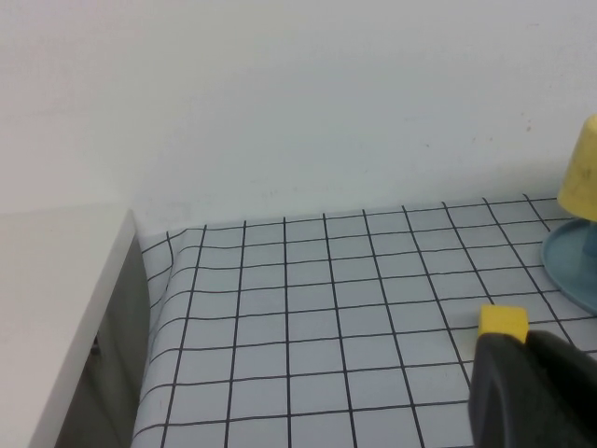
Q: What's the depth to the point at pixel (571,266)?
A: 59cm
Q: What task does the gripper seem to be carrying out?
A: It seems to be reaching for a small block on the table, perhaps to pick it up.
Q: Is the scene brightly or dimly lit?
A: The scene is brightly and fairly evenly lit.
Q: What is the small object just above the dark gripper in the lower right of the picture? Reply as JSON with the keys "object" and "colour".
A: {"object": "block", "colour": "yellow"}
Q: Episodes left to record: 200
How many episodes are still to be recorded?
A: 200 episodes
